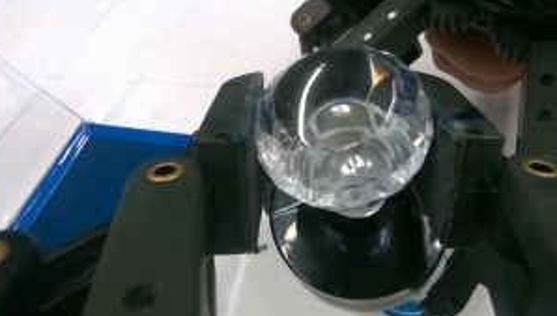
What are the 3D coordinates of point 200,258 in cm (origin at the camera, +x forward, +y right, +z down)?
(5.8, -1.1, 1.4)

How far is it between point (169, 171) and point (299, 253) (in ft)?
0.130

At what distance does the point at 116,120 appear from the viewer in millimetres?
285

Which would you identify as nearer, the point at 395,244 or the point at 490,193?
the point at 490,193

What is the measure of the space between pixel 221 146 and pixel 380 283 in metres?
0.051

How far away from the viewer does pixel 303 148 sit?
0.075 metres

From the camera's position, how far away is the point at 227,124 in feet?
0.264

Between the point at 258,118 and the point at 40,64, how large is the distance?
322mm

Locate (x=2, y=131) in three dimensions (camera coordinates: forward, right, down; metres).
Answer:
(0.300, -0.193, -0.019)

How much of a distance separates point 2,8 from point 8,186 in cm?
22.4

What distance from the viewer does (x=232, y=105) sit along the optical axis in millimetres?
87

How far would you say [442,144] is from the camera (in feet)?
0.258

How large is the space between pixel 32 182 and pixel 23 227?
4.9 cm

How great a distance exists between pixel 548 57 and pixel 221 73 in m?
0.221

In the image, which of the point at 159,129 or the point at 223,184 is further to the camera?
the point at 159,129

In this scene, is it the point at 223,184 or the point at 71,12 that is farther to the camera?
the point at 71,12

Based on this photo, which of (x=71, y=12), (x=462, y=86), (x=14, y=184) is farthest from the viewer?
(x=71, y=12)

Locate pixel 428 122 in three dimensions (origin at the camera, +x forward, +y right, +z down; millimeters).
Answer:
(78, 30, -7)

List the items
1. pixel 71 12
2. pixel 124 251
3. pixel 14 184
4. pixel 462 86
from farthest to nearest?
pixel 71 12 → pixel 14 184 → pixel 462 86 → pixel 124 251

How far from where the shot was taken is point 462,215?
78 mm

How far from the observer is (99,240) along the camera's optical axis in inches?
2.91

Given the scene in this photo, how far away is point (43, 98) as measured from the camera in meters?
0.311

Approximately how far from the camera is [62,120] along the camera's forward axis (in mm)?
295
